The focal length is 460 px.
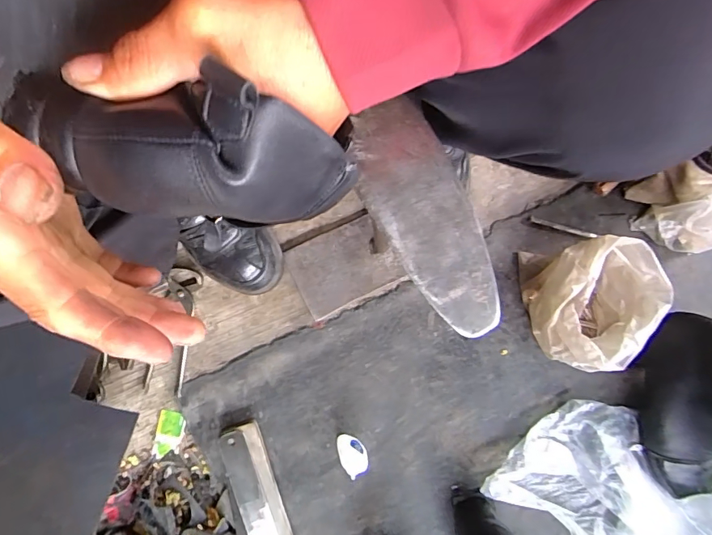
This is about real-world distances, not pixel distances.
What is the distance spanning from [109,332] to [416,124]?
0.187m

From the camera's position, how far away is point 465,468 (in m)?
0.571

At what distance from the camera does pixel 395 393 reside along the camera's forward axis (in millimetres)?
579

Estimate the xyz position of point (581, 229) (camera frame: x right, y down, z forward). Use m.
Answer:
(0.291, -0.051, 0.593)

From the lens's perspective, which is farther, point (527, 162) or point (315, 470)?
point (315, 470)

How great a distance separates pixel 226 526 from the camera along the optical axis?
1.841ft

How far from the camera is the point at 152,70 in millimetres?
165

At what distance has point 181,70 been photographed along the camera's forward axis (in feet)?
0.537

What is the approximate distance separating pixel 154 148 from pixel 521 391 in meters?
0.534

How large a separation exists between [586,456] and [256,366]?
40.9 cm

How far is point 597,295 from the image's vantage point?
0.584 metres

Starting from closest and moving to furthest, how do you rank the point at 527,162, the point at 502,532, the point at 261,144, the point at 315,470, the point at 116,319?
the point at 261,144 < the point at 116,319 < the point at 527,162 < the point at 502,532 < the point at 315,470

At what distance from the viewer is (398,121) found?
0.258m

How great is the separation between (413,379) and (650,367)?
27.3 cm

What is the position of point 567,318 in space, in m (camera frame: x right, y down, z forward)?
(0.235, 0.055, 0.519)

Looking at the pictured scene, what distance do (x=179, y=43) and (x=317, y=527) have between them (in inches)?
22.08

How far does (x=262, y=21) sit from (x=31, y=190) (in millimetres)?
95

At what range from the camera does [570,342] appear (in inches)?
19.68

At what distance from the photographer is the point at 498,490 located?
0.560m

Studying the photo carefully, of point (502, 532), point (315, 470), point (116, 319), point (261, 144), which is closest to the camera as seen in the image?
point (261, 144)

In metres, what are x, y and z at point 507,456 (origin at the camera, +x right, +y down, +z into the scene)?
(0.182, 0.226, 0.570)

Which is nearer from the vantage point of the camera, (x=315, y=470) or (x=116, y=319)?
(x=116, y=319)

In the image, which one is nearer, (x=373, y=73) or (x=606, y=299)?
(x=373, y=73)
